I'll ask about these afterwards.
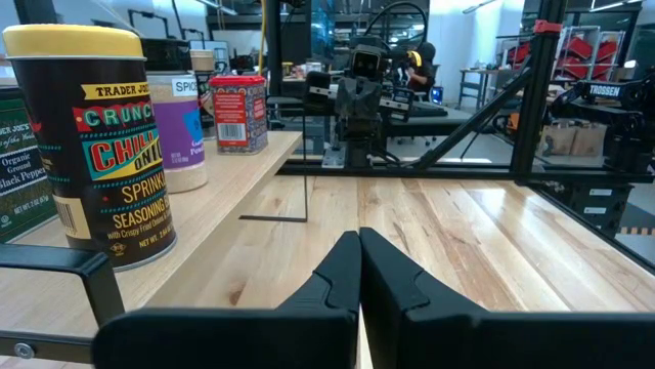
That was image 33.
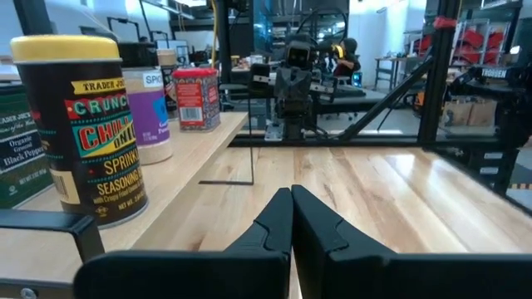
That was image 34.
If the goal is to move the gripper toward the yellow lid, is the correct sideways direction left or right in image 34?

left

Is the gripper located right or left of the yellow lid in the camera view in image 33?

right

